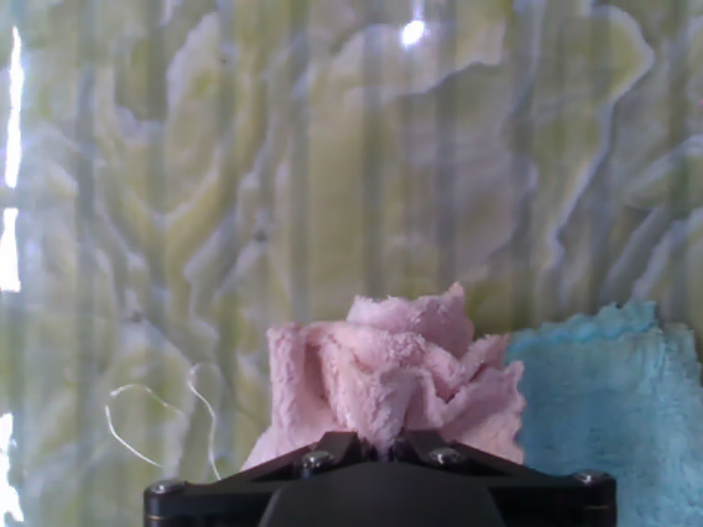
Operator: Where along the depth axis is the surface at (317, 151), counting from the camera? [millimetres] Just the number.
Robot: 357
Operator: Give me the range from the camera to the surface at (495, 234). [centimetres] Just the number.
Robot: 34.5
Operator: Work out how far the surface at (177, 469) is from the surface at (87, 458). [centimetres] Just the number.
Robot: 5.1
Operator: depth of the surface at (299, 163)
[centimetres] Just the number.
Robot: 35.9
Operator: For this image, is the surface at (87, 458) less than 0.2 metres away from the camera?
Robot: no
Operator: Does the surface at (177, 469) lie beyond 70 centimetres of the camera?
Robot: no
